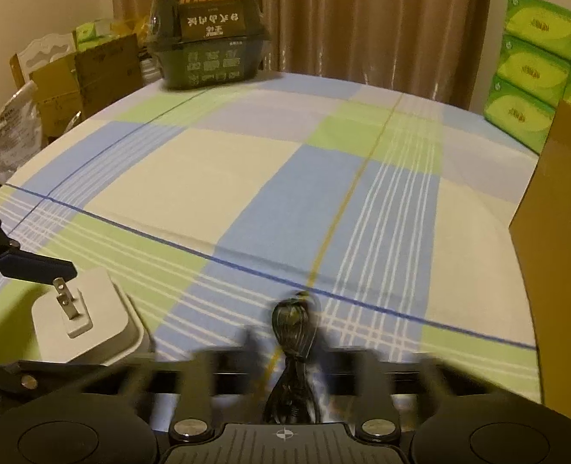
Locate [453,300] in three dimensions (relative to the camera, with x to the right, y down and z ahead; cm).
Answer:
(10.9, 4.2, 18.5)

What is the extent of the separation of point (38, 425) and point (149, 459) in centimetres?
2.7

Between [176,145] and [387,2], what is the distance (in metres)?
1.195

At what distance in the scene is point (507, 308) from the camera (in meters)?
0.177

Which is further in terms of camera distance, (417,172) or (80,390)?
(417,172)

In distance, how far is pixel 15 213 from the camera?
25.3 cm

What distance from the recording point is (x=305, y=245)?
0.220 meters

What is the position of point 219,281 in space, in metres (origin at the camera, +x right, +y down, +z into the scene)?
(-0.041, 0.031, 0.196)

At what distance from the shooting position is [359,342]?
165 mm

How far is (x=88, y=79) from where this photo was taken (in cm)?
85.9

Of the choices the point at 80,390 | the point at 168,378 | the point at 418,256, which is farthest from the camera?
the point at 418,256

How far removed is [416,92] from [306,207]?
1.247m

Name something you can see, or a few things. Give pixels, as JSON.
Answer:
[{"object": "black coiled cable", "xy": [292, 326]}]

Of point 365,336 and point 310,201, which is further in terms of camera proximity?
point 310,201

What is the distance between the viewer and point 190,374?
7.8 centimetres

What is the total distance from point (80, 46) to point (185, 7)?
1.062m

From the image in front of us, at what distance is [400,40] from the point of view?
1086 mm

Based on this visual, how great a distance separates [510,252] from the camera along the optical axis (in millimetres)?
217
